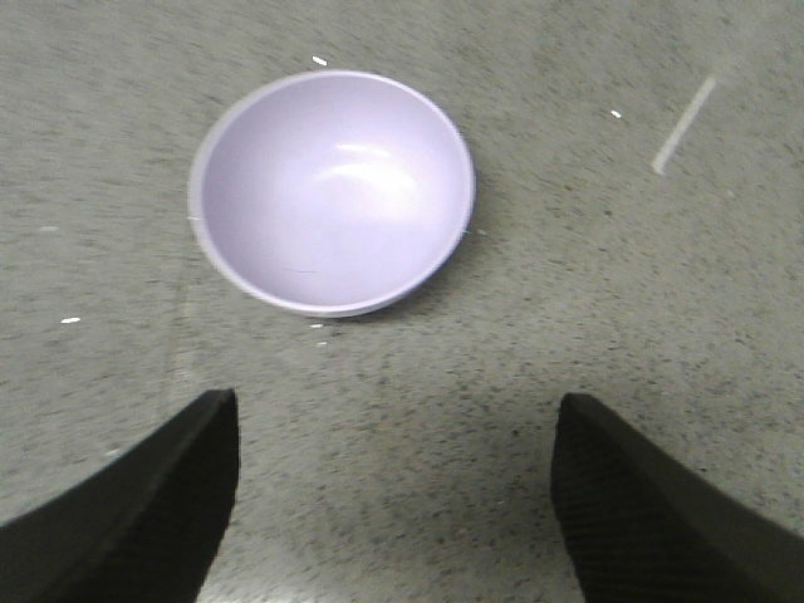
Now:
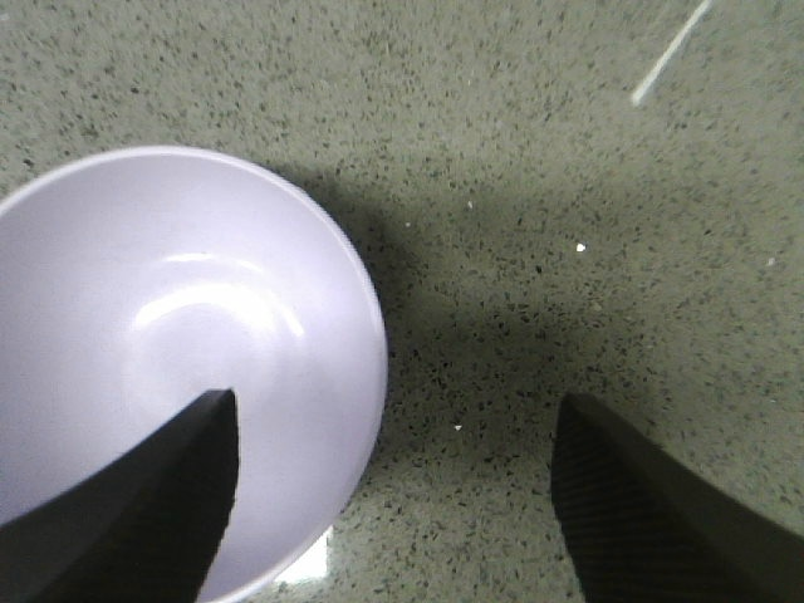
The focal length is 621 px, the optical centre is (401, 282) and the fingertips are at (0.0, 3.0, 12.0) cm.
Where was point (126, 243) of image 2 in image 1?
[324, 134]
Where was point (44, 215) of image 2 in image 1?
[284, 104]
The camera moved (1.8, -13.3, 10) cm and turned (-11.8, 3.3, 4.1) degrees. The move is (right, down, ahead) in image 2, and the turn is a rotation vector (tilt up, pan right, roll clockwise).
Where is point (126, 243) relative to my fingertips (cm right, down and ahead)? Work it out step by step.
In image 1: (324, 134)
Lens distortion: small
With the camera's turn undone = (324, 134) rotated by (11.8, -3.3, -4.1) degrees = (264, -4)
Shift in y = -4 - 243 = -247 px
Pixels from centre = -4 - 282 = -286 px
Depth = (focal length * move down - pixels from centre * move ahead) / shift = (621 * (-13.3) - (-286) * 10) / (-247) = (-8259.3 - (-2860)) / (-247) = -5399.3 / (-247) = 21.9 cm
Right of the camera = (x - centre x) * depth / focal length = (126 - 401) * 21.9 / 621 = -9.7 cm
Down from the camera = (y - centre y) * depth / focal length = (243 - 282) * 21.9 / 621 = -1.4 cm
Offset = (right, down, depth) - fingertips = (-9.7, -1.4, 21.9) - (0.0, 3.0, 12.0) = (-9.7, -4.4, 9.9) cm
Between the fingers? no
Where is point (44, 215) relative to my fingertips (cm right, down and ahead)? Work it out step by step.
In image 1: (284, 104)
Lens distortion: small
With the camera's turn undone = (284, 104) rotated by (11.8, -3.3, -4.1) degrees = (216, -37)
Shift in y = -37 - 215 = -252 px
Pixels from centre = -37 - 282 = -319 px
Depth = (focal length * move down - pixels from centre * move ahead) / shift = (621 * (-13.3) - (-319) * 10) / (-252) = (-8259.3 - (-3190)) / (-252) = -5069.3 / (-252) = 20.1 cm
Right of the camera ≈ -11.4 cm
Down from the camera ≈ -2.1 cm
Offset = (right, down, depth) - fingertips = (-11.4, -2.1, 20.1) - (0.0, 3.0, 12.0) = (-11.4, -5.1, 8.1) cm
Between the fingers? no
